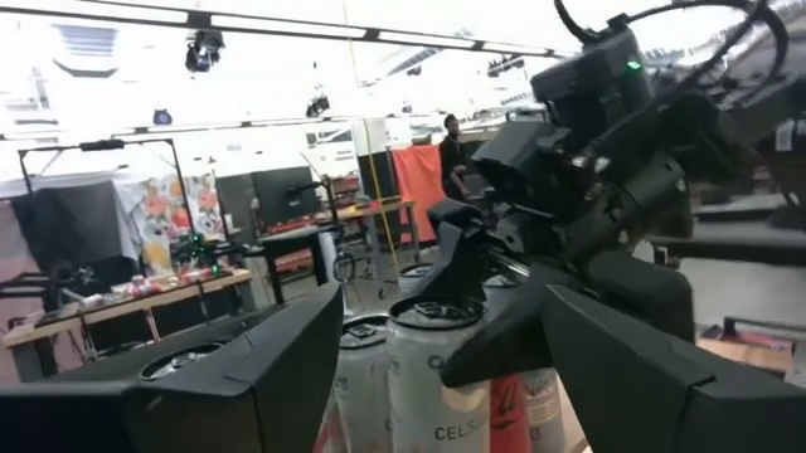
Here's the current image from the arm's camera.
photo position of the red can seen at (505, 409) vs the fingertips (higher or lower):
lower
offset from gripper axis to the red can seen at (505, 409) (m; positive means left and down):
(-0.059, 0.161)
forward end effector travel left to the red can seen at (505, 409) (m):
0.130
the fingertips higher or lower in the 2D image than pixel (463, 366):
higher
